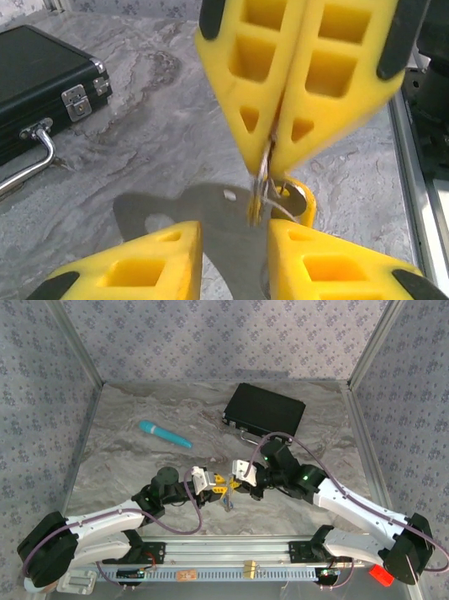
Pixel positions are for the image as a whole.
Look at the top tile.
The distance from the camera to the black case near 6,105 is 32.9 cm.
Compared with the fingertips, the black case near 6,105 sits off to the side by 22.7 cm to the left.
